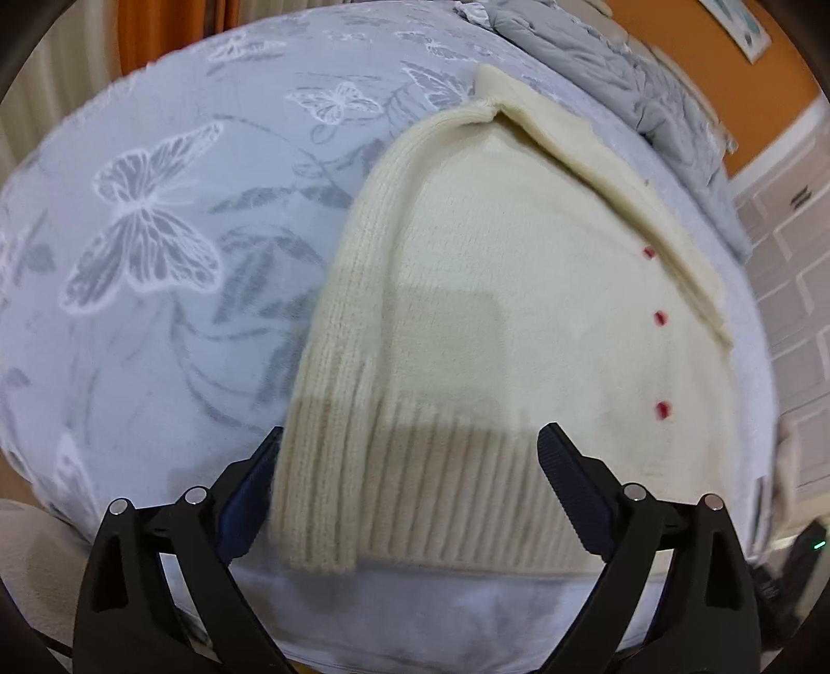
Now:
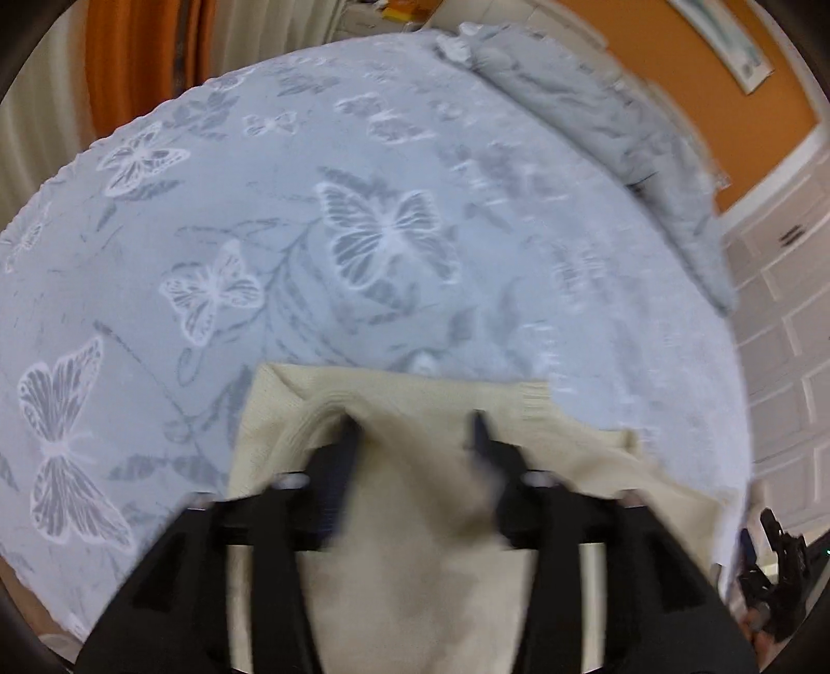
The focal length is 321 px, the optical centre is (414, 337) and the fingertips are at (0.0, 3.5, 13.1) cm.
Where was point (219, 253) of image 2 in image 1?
[337, 86]
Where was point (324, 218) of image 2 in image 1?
[416, 83]
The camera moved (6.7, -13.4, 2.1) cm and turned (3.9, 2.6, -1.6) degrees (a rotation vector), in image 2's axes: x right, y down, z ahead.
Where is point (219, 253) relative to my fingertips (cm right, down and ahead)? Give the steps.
In image 1: (337, 86)
Lens distortion: too large to triangulate
Depth ≈ 18.2 cm
Right of the camera ≈ -13.2 cm
Down from the camera ≈ -5.7 cm
From the fingertips = (right, down, depth) - fingertips = (-13.2, -5.7, 18.2) - (0.0, 3.5, 13.1) = (-13.2, -9.2, 5.1) cm
Is that point where the fingertips would close? no
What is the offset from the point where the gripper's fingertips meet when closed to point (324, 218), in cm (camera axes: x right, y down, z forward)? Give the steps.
In image 1: (416, 83)
Lens distortion: too large to triangulate
Depth ≈ 22.9 cm
Right of the camera ≈ -6.9 cm
Down from the camera ≈ -9.2 cm
From the fingertips = (right, down, depth) - fingertips = (-6.9, -9.2, 22.9) - (0.0, 3.5, 13.1) = (-6.9, -12.7, 9.8) cm
Is that point where the fingertips would close? no
